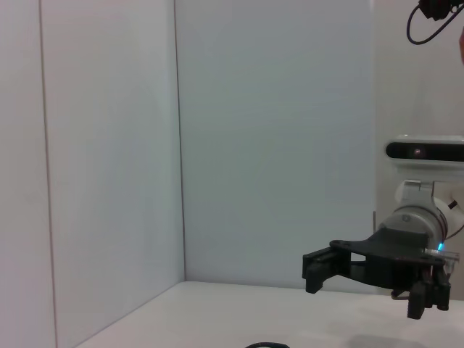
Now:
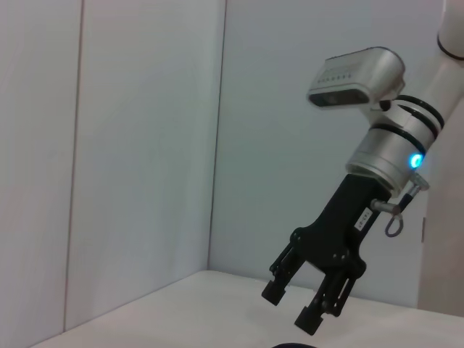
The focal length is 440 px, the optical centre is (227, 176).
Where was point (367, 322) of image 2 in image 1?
[331, 312]
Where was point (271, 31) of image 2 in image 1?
[220, 54]
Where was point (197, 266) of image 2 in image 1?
[175, 278]
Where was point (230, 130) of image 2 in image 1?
[193, 148]
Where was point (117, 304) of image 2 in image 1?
[104, 325]
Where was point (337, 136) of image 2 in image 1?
[290, 145]
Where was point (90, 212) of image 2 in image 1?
[70, 245]
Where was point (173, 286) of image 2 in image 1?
[155, 300]
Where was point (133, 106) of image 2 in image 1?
[100, 142]
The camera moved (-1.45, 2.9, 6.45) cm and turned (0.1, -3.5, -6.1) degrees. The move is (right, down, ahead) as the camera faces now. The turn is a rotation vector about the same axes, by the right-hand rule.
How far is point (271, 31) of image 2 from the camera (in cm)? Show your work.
In image 1: (220, 54)
Lens distortion: small
With the camera's turn undone = (220, 54) rotated by (-0.1, 3.5, 6.1) degrees = (260, 56)
Disparity in y = 56 − 31 = 25 px
Pixels from centre = 56 − 176 = -120 px
Depth = (focal length × move down − pixels from centre × move ahead) ÷ disparity = (440 × 2.9 − (-120) × 6.45) ÷ 25 = (1276 − (-774)) ÷ 25 = 2050 ÷ 25 = 82.0 cm
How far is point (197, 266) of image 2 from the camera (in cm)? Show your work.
In image 1: (175, 278)
Lens distortion: small
With the camera's turn undone = (175, 278) rotated by (-0.1, 3.5, 6.1) degrees = (192, 274)
Disparity in y = 274 − 266 = 8 px, too small to triangulate
Depth by eye ≈ 85.0 cm
